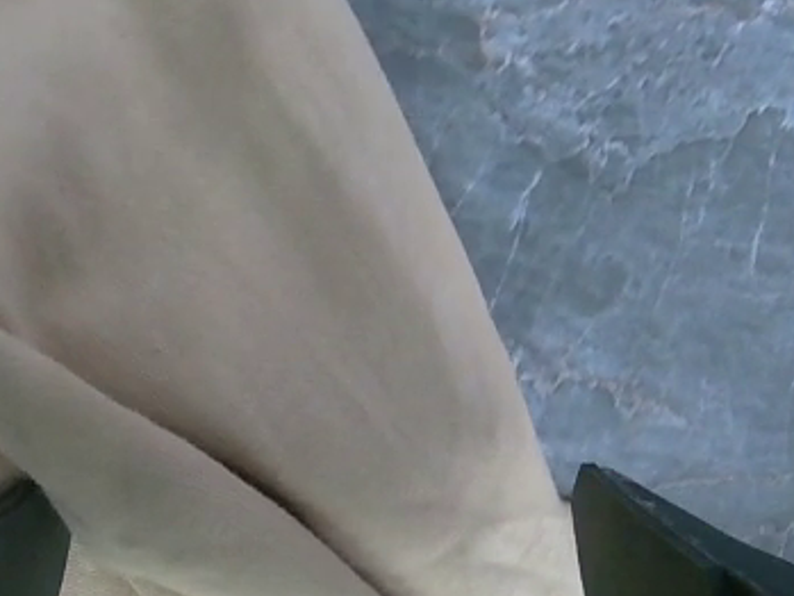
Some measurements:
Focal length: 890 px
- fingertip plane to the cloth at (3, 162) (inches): 1
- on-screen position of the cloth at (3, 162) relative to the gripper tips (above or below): above
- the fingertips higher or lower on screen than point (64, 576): higher
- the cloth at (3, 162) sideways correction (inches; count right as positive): -2
